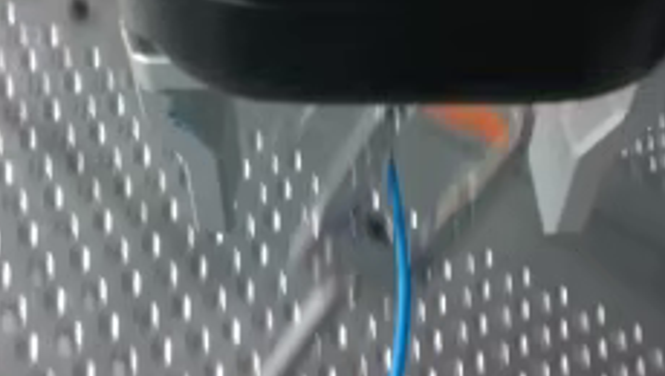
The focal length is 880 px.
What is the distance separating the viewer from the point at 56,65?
37.2cm

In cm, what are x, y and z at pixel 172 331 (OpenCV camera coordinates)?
(-5.7, 5.1, 31.3)

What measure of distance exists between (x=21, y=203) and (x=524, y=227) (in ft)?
0.79

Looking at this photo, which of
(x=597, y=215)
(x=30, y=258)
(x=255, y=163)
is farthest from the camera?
(x=597, y=215)

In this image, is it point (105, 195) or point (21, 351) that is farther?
point (105, 195)

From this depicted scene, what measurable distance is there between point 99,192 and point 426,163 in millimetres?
169

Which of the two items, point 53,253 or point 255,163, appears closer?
point 53,253

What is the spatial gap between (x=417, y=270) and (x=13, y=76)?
189mm

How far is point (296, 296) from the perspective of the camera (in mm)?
347

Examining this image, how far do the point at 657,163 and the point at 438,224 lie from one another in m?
0.19

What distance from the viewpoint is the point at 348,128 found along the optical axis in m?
0.43

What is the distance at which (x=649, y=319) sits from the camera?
0.43 m

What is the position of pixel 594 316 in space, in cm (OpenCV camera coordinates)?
(12.2, 6.0, 41.6)

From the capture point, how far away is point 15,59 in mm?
365

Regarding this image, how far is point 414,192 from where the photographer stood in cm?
42.0

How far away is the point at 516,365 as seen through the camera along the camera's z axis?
373 millimetres

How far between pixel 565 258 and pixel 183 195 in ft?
0.64

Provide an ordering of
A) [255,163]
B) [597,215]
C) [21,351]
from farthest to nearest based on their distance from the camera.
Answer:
[597,215] > [255,163] > [21,351]

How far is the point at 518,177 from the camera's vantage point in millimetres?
462

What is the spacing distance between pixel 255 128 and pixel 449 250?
10.5 cm

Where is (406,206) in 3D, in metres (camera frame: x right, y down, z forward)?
(0.034, 0.009, 0.410)

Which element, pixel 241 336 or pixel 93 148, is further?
pixel 93 148

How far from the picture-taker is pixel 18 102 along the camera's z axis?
350 millimetres
